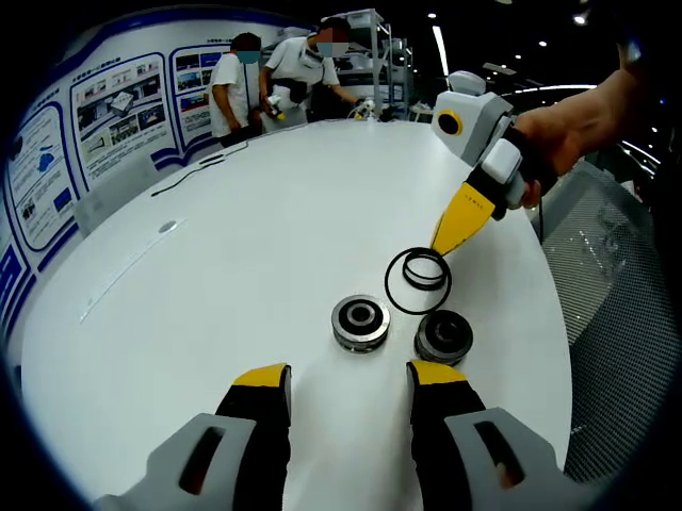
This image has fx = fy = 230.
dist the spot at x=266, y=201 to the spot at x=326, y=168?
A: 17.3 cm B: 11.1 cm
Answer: A
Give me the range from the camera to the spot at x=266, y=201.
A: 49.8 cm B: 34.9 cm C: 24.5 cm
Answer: B
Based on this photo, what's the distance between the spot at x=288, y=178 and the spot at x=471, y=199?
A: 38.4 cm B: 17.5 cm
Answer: A
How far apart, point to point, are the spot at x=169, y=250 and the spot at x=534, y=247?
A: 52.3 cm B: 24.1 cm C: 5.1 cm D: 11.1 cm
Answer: A
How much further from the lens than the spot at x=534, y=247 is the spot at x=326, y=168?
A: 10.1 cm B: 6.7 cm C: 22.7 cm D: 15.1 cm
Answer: C
